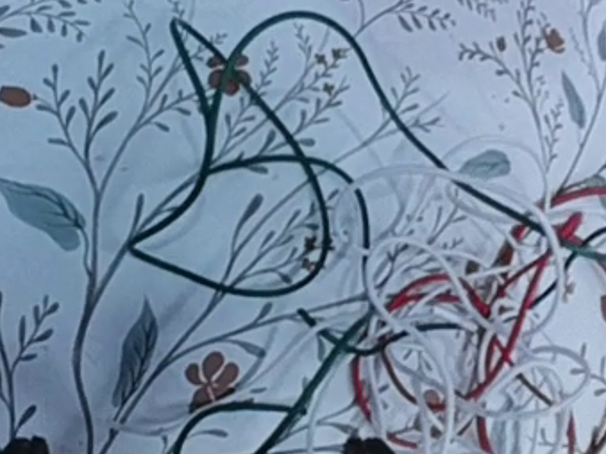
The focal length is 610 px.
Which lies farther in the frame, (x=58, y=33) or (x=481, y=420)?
(x=481, y=420)

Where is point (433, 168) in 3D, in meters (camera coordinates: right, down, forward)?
(0.043, -0.018, 0.196)

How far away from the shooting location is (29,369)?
0.463 ft

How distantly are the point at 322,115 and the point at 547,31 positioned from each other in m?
0.117

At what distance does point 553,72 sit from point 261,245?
143 millimetres

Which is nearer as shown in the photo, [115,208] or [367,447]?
[367,447]

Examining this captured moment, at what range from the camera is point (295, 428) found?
0.166 m

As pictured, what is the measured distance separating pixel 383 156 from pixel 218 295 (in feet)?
0.223

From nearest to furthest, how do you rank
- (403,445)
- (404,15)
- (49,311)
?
(49,311), (403,445), (404,15)

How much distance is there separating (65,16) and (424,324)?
0.141 meters

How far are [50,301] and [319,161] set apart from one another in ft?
0.280

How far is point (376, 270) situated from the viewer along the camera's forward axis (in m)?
0.182

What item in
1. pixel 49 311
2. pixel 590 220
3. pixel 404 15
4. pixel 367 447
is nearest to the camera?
pixel 367 447

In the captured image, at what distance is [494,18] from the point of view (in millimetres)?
220

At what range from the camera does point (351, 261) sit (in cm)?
18.0

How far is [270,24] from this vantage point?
18.2 cm

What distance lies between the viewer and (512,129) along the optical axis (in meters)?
0.213

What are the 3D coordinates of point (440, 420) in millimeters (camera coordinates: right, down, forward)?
(45, 61, 184)

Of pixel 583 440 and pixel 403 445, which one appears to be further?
pixel 583 440

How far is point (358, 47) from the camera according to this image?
19.3 cm

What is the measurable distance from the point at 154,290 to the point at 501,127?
13.4 cm

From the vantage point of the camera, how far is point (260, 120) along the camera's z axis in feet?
0.576

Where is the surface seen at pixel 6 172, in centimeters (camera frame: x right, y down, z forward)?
(-7.7, -1.3, 14.5)
